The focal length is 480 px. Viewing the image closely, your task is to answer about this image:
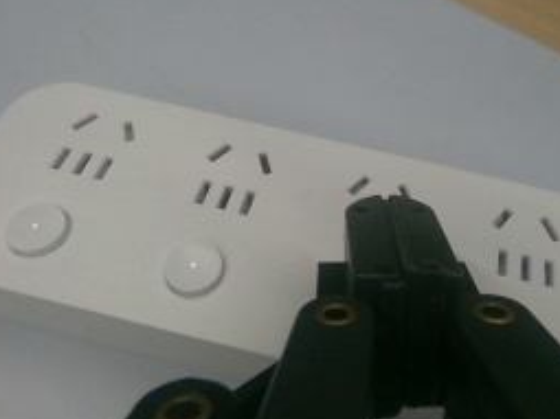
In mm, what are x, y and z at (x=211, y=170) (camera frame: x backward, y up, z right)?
(-138, 11, -19)

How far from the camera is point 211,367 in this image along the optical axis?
5.15 inches

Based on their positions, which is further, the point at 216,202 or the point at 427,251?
the point at 216,202

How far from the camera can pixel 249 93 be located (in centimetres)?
19.6

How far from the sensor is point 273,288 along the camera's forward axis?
11.9 cm

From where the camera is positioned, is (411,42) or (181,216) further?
(411,42)

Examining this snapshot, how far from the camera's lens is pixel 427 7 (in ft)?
0.733

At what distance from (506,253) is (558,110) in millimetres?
103

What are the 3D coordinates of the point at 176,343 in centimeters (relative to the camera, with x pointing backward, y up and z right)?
(-12.1, -3.3, -2.5)

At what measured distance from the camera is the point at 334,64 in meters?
0.204

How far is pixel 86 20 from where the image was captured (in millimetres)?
220

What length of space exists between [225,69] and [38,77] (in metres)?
0.074

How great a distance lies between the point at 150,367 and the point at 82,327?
0.023 meters

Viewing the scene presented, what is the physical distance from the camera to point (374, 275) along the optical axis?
74 millimetres

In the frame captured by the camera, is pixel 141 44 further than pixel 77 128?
Yes

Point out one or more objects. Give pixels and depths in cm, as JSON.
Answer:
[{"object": "smooth white power strip", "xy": [288, 231], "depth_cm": 12.7}]

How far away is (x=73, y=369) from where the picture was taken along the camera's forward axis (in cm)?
14.2

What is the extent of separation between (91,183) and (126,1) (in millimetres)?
128
